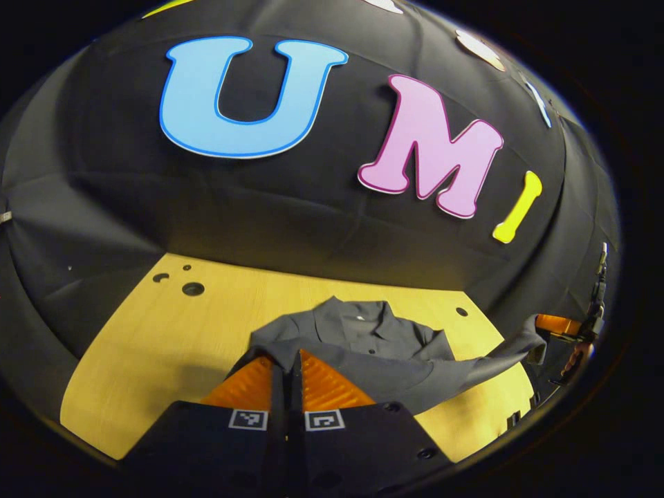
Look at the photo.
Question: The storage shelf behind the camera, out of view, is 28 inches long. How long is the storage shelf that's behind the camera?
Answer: 28 inches

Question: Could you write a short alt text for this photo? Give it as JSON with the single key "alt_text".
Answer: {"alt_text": "Fisheye view of a gripper with orange fingers holding a dark grey collared garment on a pale table, with large colourful letters on a black backdrop behind"}

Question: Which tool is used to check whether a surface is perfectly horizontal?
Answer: A spirit level

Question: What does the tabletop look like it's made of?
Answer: Light-coloured wood

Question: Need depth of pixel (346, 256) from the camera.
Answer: 22.3 inches

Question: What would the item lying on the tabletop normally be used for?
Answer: Wearing on the upper body

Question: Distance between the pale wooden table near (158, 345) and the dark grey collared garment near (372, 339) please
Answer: 16.9 inches

